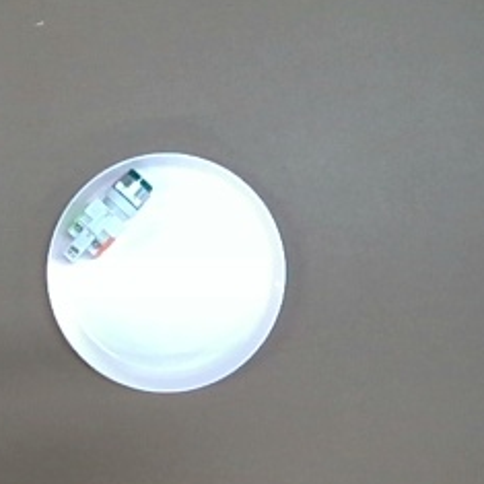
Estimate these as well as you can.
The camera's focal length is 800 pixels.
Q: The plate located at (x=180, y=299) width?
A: 18.5 centimetres
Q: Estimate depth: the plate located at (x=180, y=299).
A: 63.0 centimetres
